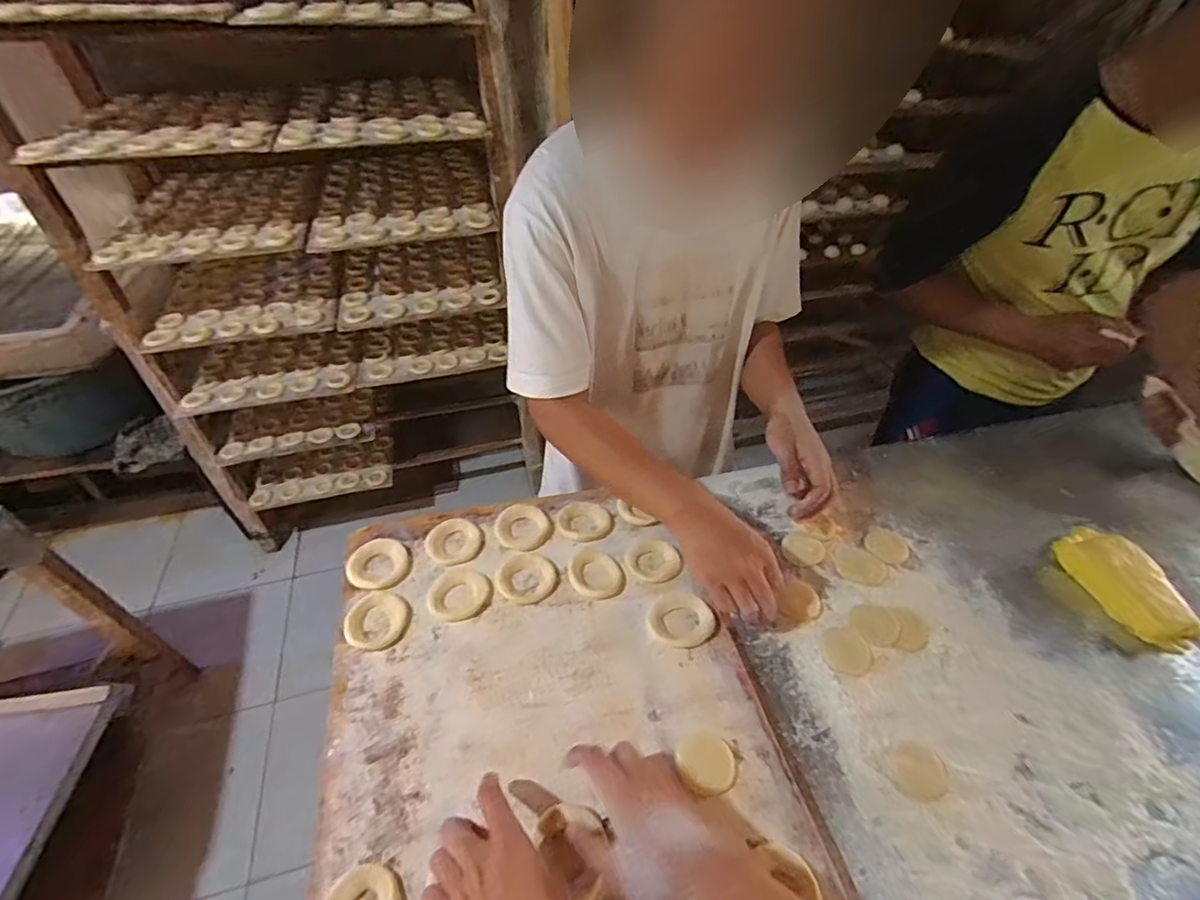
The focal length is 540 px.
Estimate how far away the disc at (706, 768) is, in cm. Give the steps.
Endpoints: (706, 731), (706, 797)
Actual size ≈ 6.3 cm
Size in pixels = 797 - 731 = 66 px
Distance = focal length · actual size / size in pixels = 540 · 6.3 / 66 = 51.5 cm
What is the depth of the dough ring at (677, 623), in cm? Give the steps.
Endpoints: (646, 620), (717, 620)
Actual size ≈ 8.1 cm
Size in pixels = 717 - 646 = 71 px
Distance = focal length · actual size / size in pixels = 540 · 8.1 / 71 = 61.6 cm
